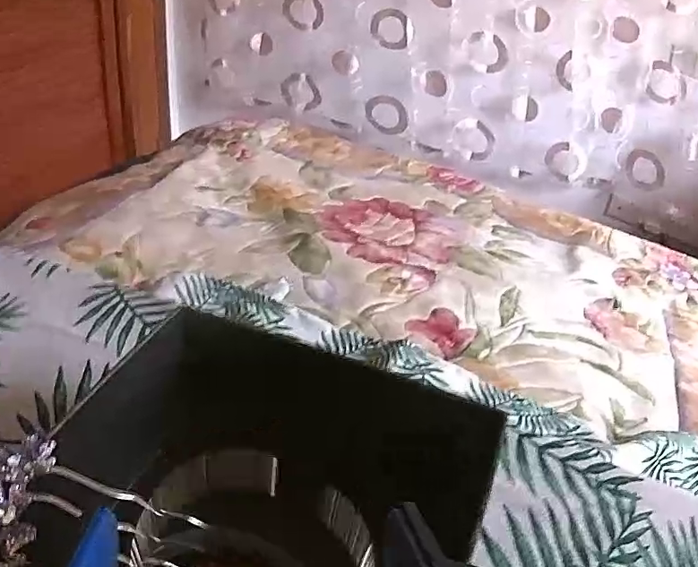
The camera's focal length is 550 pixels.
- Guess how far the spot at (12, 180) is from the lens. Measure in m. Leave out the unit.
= 0.924
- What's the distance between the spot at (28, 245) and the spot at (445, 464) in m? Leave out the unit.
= 0.790
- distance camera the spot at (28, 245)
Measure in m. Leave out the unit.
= 0.754
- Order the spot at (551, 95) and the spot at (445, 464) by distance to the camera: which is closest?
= spot at (445, 464)
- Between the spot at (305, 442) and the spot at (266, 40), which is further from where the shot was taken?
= spot at (266, 40)
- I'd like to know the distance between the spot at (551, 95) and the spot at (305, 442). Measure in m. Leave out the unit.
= 1.809
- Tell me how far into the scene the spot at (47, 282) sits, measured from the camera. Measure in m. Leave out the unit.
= 0.307
